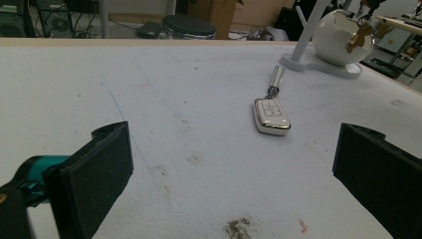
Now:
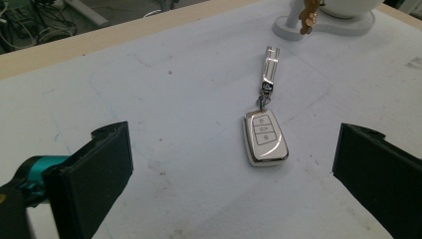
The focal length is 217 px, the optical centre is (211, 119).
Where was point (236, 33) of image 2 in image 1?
[250, 58]
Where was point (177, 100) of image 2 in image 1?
[200, 83]
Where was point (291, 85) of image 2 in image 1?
[293, 94]
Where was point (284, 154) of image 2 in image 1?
[286, 126]
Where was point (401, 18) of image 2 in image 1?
[383, 76]
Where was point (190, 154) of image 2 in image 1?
[208, 115]
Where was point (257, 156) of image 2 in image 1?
[264, 122]
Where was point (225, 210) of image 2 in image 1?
[235, 153]
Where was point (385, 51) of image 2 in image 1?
[372, 91]
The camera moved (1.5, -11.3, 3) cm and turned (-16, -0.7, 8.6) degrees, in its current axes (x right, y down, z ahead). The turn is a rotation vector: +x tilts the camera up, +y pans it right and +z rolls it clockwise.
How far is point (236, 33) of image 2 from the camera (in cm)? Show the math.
Match in image 1: (250, 58)
Lens distortion: small
Without the rotation = (250, 58) rotated by (16, 0.7, -8.6) degrees = (242, -22)
Shift in y = -22 - 33 = -55 px
Pixels from centre = -22 - 119 = -141 px
Depth = (focal length × move down - pixels from centre × move ahead) / shift = (217 × (-11.3) - (-141) × 3) / (-55) = (-2452.1 - (-423)) / (-55) = -2029.1 / (-55) = 36.9 cm
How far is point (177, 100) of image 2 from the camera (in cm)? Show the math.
Match in image 1: (200, 83)
Lens distortion: small
Without the rotation = (200, 83) rotated by (16, 0.7, -8.6) degrees = (191, 18)
Shift in y = 18 - 100 = -82 px
Pixels from centre = 18 - 119 = -101 px
Depth = (focal length × move down - pixels from centre × move ahead) / shift = (217 × (-11.3) - (-101) × 3) / (-82) = (-2452.1 - (-303)) / (-82) = -2149.1 / (-82) = 26.2 cm
